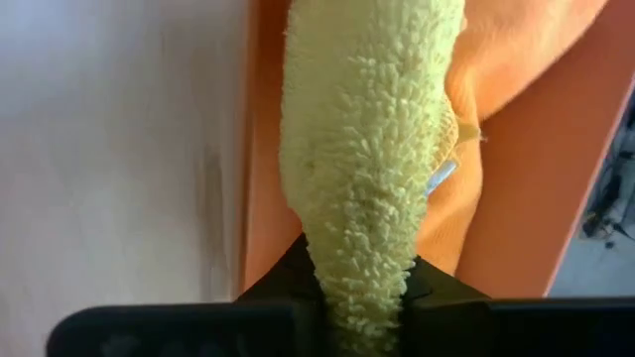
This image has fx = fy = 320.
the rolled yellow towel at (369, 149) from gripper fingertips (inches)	2.0
